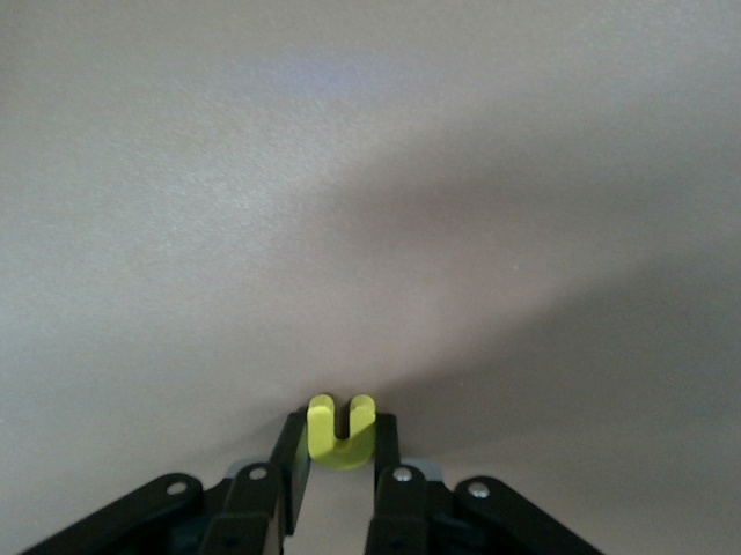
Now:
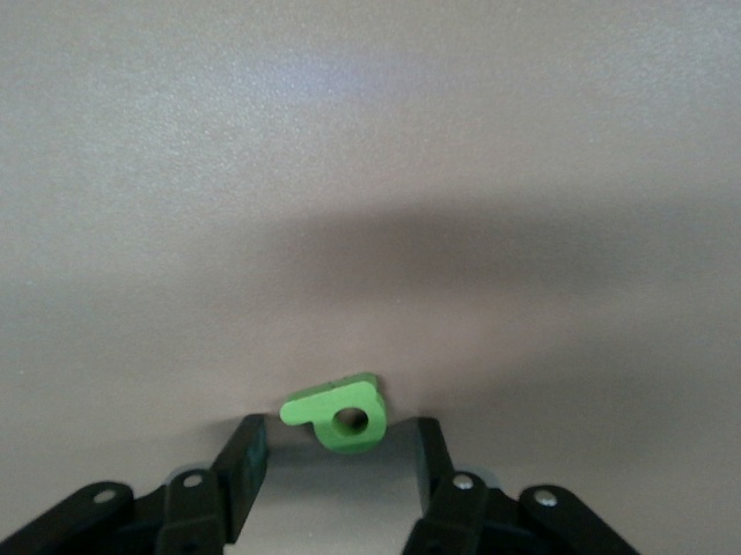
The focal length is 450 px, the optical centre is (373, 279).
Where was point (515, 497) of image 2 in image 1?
on the gripper
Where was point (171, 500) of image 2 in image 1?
on the gripper
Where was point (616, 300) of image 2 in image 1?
[673, 478]
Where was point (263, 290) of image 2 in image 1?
[351, 523]
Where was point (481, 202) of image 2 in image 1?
[522, 422]
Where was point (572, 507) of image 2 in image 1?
on the gripper
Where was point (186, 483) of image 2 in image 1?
on the gripper
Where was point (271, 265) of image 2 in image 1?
[353, 502]
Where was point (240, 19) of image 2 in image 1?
[282, 322]
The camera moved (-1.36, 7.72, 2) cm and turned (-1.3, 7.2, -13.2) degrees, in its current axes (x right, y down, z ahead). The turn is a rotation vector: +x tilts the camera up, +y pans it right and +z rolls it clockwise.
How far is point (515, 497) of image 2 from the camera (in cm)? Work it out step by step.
Same point in image 1: it moves with the camera, so can't triangulate
Depth by eye ≈ 16.0 cm
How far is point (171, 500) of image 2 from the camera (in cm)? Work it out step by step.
Same point in image 1: it moves with the camera, so can't triangulate
Depth by eye ≈ 10.8 cm
